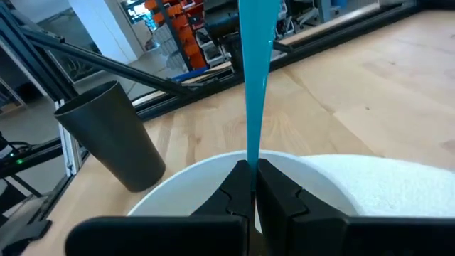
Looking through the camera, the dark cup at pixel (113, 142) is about 25 cm away.
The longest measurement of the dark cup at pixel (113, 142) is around 14 cm.
